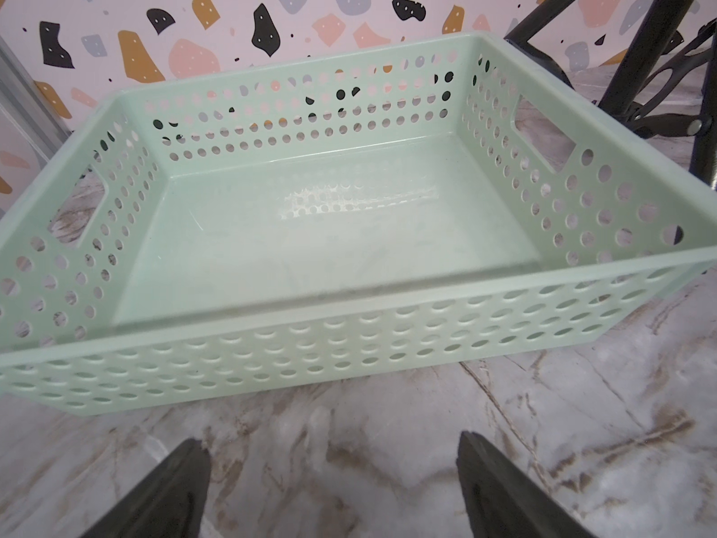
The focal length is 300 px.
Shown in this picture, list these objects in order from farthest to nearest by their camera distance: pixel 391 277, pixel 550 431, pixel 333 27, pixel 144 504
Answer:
1. pixel 333 27
2. pixel 391 277
3. pixel 550 431
4. pixel 144 504

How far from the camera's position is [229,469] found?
0.482 feet

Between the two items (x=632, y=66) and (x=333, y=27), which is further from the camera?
(x=333, y=27)

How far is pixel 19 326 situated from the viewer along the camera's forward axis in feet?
0.460

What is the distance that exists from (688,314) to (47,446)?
1.247 ft

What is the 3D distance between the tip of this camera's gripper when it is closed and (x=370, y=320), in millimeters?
46

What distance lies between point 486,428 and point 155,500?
0.487 feet

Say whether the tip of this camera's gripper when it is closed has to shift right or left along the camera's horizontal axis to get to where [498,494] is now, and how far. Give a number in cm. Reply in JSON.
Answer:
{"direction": "right", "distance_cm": 4.0}

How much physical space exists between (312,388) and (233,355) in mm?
62

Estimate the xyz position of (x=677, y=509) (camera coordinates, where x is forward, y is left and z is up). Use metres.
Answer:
(0.139, -0.137, -0.097)

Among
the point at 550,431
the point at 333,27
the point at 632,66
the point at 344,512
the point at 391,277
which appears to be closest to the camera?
the point at 344,512

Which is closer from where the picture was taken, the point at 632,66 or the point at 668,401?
the point at 668,401

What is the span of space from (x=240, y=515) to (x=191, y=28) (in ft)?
1.374

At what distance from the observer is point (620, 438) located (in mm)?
155

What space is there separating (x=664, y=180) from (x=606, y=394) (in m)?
0.101

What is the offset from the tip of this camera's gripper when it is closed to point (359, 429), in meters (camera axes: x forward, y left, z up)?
(0.064, -0.008, -0.027)

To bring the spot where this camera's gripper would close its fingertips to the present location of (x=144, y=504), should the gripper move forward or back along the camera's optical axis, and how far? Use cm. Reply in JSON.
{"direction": "back", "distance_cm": 3.2}

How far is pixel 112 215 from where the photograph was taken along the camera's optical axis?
219 mm

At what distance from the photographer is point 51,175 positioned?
174 mm

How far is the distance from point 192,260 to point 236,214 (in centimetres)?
5.4

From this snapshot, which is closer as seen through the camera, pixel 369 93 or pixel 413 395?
pixel 413 395

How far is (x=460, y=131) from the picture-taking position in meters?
0.310

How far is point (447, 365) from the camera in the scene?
17.8 centimetres

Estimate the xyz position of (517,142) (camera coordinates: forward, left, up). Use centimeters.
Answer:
(23.3, -11.6, 8.6)

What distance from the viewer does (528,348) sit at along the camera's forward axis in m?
0.172

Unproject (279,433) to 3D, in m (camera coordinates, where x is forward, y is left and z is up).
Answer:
(0.157, 0.043, -0.083)

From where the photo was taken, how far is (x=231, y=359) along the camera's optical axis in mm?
126
